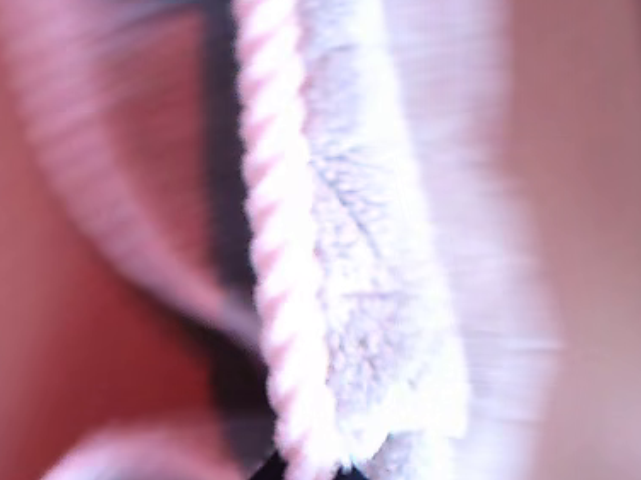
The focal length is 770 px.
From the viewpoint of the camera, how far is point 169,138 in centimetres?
18.8

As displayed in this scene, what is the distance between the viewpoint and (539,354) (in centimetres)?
24.5

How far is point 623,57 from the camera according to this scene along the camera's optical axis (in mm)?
287

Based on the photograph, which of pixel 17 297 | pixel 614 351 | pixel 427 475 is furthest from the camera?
pixel 614 351

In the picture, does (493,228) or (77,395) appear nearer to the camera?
(77,395)

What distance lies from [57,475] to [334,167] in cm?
10.4

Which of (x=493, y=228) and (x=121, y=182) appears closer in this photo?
(x=121, y=182)

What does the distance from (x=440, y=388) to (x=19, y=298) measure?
4.61 inches

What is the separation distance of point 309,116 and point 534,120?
9.1cm

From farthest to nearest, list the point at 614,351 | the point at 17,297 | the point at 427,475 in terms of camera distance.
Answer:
the point at 614,351 → the point at 427,475 → the point at 17,297

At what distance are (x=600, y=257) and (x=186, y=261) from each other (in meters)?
0.15

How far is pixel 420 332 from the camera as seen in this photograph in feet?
0.71

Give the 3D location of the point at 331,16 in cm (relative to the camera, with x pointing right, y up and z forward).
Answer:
(0.3, 6.0, 21.6)

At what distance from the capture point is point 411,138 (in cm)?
22.9

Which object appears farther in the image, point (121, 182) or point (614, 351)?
point (614, 351)

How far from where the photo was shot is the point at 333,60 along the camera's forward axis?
0.21 meters

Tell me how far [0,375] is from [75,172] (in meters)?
0.05

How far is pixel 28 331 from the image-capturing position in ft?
0.54

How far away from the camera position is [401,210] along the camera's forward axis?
221 millimetres

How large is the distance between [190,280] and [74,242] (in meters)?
0.03

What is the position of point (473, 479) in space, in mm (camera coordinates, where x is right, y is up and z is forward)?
(45, -70, 224)

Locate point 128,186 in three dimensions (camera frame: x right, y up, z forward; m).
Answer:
(-0.045, 0.012, 0.180)

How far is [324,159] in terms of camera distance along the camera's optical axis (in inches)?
8.11
